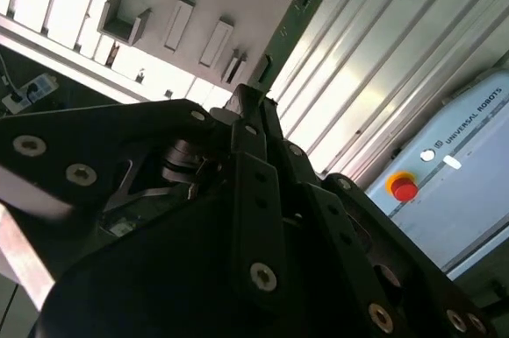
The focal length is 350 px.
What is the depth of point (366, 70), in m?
0.411
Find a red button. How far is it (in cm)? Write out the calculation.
Location: (405, 190)
Edges: (395, 181), (412, 198)
Size in the image = √((412 − 395)² + (198 − 181)²) = 24 px
Physical size ≈ 2.9 cm
Distance from the camera = focal length × physical size / size in the image = 350 × 2.9 / 24 = 42.3 cm
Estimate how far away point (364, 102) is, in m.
0.431
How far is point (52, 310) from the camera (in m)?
0.051
